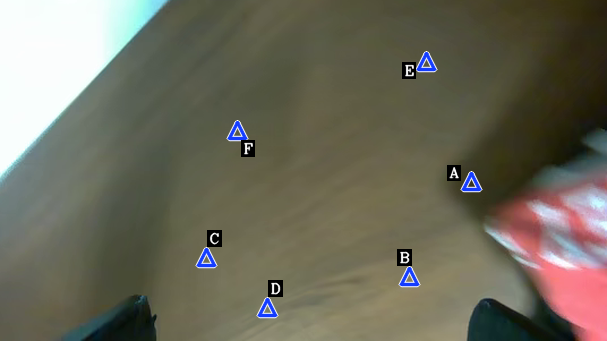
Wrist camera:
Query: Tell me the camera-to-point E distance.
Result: roughly 34.1 centimetres
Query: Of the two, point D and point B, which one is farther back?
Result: point D
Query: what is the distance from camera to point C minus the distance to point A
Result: roughly 11.9 centimetres
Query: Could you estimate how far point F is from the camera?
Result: roughly 42.8 centimetres
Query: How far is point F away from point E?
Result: roughly 21.6 centimetres
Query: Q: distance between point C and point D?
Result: roughly 9.7 centimetres
